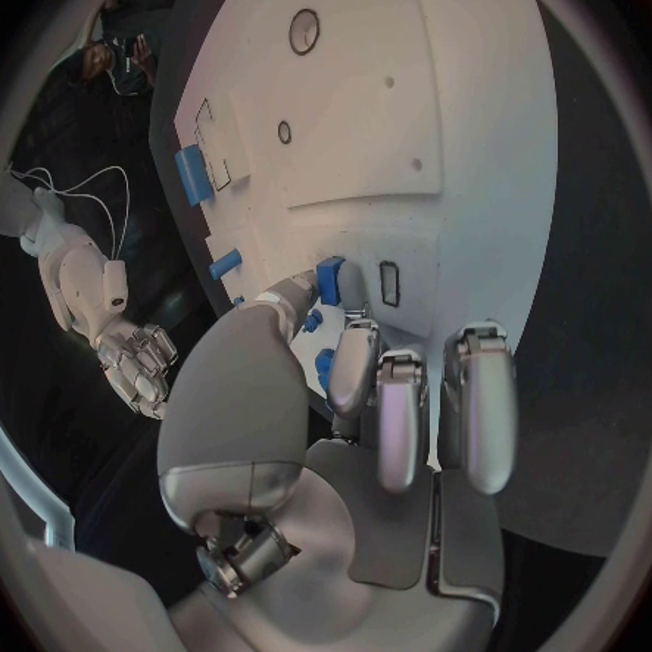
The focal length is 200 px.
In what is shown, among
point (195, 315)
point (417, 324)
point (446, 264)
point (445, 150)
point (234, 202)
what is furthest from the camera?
point (195, 315)

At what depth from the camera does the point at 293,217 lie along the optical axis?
0.153 meters

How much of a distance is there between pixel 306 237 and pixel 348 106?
0.265 feet

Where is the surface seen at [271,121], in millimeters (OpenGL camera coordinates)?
(-38, 115, -112)

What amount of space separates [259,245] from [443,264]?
177 millimetres

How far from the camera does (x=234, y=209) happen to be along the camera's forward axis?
0.671ft

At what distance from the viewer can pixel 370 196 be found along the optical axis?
4.17 inches

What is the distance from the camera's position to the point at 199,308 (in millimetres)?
1095

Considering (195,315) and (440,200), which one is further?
(195,315)

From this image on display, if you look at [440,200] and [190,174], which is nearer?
[440,200]

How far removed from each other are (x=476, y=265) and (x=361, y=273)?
0.069 meters

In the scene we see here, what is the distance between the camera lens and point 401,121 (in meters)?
0.071

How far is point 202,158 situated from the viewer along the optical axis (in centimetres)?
18.5

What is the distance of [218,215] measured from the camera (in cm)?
23.8

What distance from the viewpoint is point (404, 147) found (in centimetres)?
7.6

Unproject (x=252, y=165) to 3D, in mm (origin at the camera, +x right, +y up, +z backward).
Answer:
(-64, 113, -151)

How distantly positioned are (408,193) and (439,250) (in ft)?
0.099

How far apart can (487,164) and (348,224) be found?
0.277ft

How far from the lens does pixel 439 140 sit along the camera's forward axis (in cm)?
6.7

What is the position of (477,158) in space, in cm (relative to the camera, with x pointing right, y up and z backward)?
(6.6, 5.9, -6.2)

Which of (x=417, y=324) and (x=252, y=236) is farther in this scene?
(x=252, y=236)

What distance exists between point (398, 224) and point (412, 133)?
0.133 ft

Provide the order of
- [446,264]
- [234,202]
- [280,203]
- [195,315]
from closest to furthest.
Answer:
[446,264], [280,203], [234,202], [195,315]
